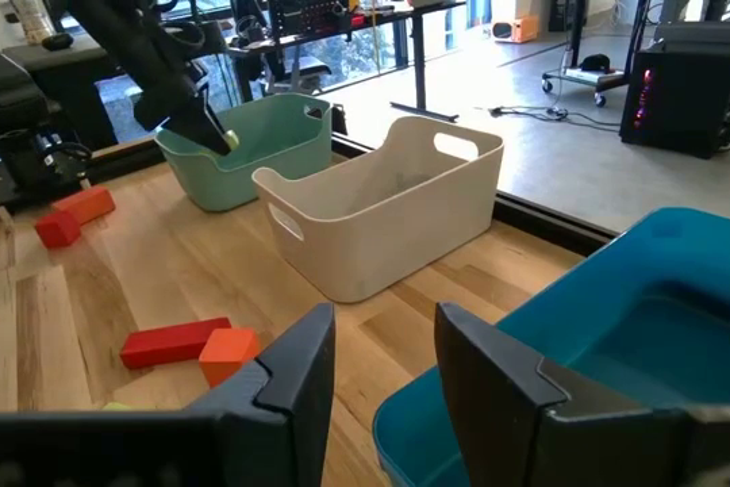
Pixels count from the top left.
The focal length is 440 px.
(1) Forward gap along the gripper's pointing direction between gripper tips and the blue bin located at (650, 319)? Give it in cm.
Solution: 15.9 centimeters.
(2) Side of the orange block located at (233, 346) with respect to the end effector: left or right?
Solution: Left.
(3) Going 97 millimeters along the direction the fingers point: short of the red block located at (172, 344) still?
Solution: Yep.
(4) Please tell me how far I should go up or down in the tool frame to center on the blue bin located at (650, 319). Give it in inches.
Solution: 3.7 inches down.
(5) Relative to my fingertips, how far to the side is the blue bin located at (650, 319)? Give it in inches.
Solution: 7.6 inches right.
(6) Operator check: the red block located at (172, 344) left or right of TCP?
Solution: Left.
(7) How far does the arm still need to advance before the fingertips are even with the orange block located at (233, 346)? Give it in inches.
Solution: 5.7 inches.
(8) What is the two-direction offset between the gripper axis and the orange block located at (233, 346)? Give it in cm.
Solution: 8.5 centimeters left, then 10.5 centimeters down.
